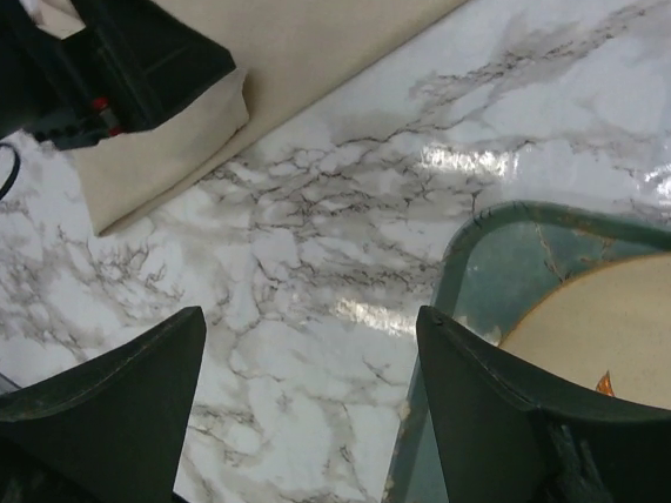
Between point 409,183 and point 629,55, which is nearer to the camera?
point 629,55

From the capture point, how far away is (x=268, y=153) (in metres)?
0.34

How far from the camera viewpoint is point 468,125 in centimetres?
27.0

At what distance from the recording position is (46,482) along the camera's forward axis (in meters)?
0.07

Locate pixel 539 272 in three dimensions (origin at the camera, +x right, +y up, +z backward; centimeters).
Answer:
(11.2, -1.1, -25.4)

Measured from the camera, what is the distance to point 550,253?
0.25 metres

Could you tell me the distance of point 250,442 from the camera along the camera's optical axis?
37.8 cm

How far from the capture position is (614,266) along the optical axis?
21.2 cm

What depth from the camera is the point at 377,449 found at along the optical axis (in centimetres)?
31.9

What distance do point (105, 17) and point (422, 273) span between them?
215 mm

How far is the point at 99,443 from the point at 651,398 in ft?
0.80

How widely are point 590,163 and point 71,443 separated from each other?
0.839 ft

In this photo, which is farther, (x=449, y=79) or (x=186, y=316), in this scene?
(x=449, y=79)

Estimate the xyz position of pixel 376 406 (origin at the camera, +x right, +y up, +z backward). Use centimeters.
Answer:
(2.8, -10.6, -31.7)

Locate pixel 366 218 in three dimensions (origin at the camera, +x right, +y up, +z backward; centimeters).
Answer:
(2.0, 2.2, -30.8)

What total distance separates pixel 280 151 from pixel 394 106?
9.2 cm

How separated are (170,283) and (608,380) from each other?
337mm

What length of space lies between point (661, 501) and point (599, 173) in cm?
22.8

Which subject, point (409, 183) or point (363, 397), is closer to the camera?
point (409, 183)

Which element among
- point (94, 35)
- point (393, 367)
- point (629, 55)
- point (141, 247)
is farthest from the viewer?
point (141, 247)

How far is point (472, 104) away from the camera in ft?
0.88

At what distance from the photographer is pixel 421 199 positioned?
11.35 inches

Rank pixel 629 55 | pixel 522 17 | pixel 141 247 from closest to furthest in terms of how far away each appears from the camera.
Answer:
pixel 629 55 → pixel 522 17 → pixel 141 247
